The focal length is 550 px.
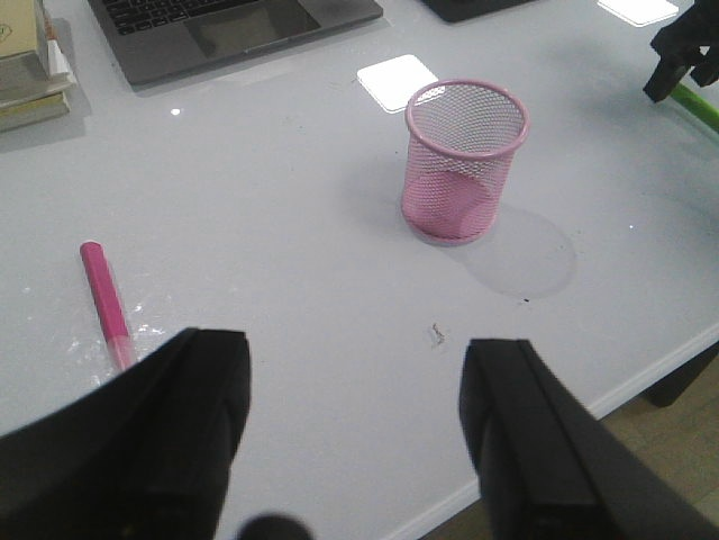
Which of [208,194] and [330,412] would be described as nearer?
[330,412]

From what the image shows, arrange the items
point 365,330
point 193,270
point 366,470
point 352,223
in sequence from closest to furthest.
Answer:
point 366,470 → point 365,330 → point 193,270 → point 352,223

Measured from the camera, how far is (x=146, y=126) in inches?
21.07

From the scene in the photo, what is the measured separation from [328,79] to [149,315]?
315 millimetres

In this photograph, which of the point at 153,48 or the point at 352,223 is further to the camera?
the point at 153,48

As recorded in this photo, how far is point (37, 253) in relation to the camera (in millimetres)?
439

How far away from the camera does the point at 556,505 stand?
71mm

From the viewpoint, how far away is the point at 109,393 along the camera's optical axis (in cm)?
8.5

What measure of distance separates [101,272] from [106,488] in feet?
1.24

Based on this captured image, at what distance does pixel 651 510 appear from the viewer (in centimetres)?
6.8

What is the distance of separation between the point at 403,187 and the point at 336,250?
0.08m

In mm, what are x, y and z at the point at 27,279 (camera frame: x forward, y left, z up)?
(424, 254, -26)

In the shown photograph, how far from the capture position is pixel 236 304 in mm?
413

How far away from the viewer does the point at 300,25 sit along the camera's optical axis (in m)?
0.63

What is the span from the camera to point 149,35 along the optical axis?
0.61 m

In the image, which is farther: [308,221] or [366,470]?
[308,221]

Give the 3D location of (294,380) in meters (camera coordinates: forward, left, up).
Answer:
(0.376, 0.045, -0.092)

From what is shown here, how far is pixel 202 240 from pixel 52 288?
0.12 m

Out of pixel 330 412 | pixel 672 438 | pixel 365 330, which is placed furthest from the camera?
pixel 672 438

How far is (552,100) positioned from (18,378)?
52.7cm

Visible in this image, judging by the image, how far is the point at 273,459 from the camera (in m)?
0.34

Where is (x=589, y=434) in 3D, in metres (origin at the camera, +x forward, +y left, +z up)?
(0.082, -0.034, -0.028)

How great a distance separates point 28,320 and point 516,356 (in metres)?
0.40
